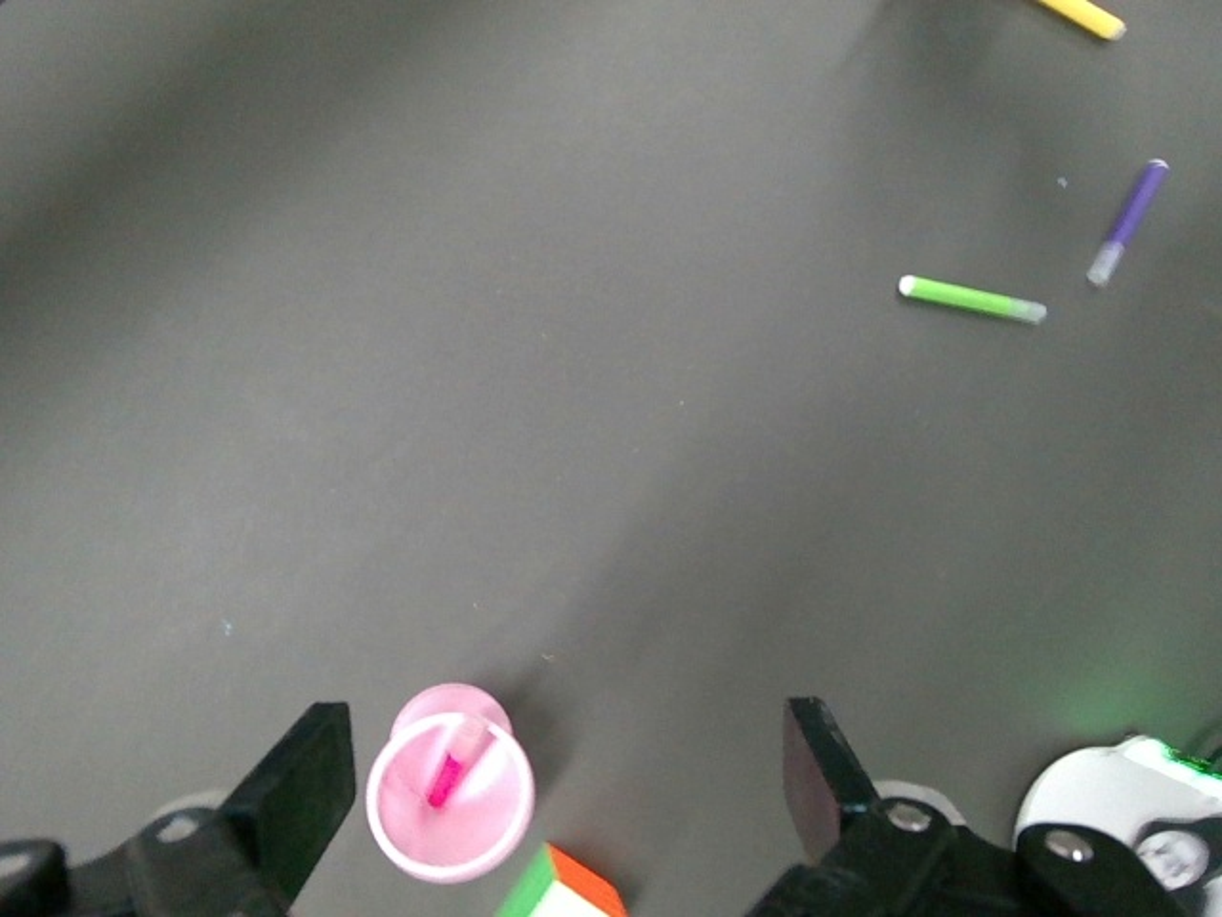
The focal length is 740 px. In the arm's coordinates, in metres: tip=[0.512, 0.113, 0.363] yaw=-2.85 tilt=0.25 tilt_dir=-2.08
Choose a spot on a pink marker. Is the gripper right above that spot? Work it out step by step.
Pink marker: at (472, 736)
Going straight down, the gripper lands at: (510, 601)
Gap right in the picture ≈ -0.026 m
Gap up in the picture ≈ -0.073 m
Picture right, in the arm's axes = (cos(yaw), sin(yaw)) = (cos(-2.85), sin(-2.85)) = (-0.958, -0.287)
Picture up, in the arm's axes = (-sin(yaw), cos(yaw)) = (0.287, -0.958)
Move = gap right · picture right + gap up · picture up = -0.026 · (-0.958, -0.287) + (-0.073) · (0.287, -0.958) = (0.004, 0.077) m
Goal = tip + move = (0.512, 0.113) + (0.004, 0.077) = (0.516, 0.190) m
Distance to move = √(0.004² + 0.077²) = 0.077 m
Lined up (within 0.02 m)? 0.077 ≥ 0.02, so no
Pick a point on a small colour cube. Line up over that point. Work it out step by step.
Small colour cube: at (558, 887)
Going straight down, the gripper lands at: (510, 601)
Gap right in the picture ≈ 0.026 m
Gap up in the picture ≈ -0.171 m
Picture right, in the arm's axes = (cos(yaw), sin(yaw)) = (cos(-2.85), sin(-2.85)) = (-0.958, -0.287)
Picture up, in the arm's axes = (-sin(yaw), cos(yaw)) = (0.287, -0.958)
Move = gap right · picture right + gap up · picture up = 0.026 · (-0.958, -0.287) + (-0.171) · (0.287, -0.958) = (-0.074, 0.156) m
Goal = tip + move = (0.512, 0.113) + (-0.074, 0.156) = (0.438, 0.269) m
Distance to move = √((-0.074)² + 0.156²) = 0.173 m
Lined up before moving (within 0.02 m)? 0.173 ≥ 0.02, so no
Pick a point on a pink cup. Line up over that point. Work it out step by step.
Pink cup: at (455, 841)
Going straight down, the gripper lands at: (510, 601)
Gap right in the picture ≈ -0.036 m
Gap up in the picture ≈ -0.132 m
Picture right, in the arm's axes = (cos(yaw), sin(yaw)) = (cos(-2.85), sin(-2.85)) = (-0.958, -0.287)
Picture up, in the arm's axes = (-sin(yaw), cos(yaw)) = (0.287, -0.958)
Move = gap right · picture right + gap up · picture up = -0.036 · (-0.958, -0.287) + (-0.132) · (0.287, -0.958) = (-0.003, 0.137) m
Goal = tip + move = (0.512, 0.113) + (-0.003, 0.137) = (0.509, 0.250) m
Distance to move = √((-0.003)² + 0.137²) = 0.137 m
Lined up before moving (within 0.02 m)? 0.137 ≥ 0.02, so no
